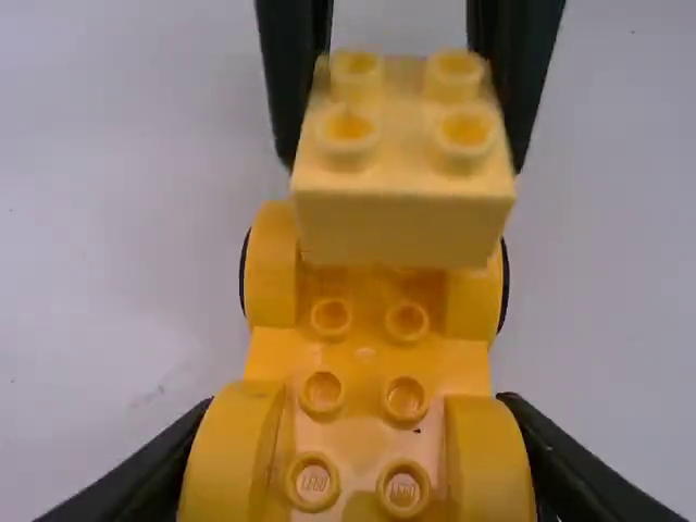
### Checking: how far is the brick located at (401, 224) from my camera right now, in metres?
The brick located at (401, 224) sits about 0.07 m away.

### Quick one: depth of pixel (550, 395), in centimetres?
Somewhere near 11 cm.

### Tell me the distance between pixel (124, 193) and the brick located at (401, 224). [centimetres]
approx 12 cm

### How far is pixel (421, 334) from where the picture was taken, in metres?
Pixel (421, 334) sits about 0.09 m away.

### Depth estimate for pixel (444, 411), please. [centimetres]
Estimated at 8 cm.

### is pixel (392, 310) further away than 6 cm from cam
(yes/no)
Yes

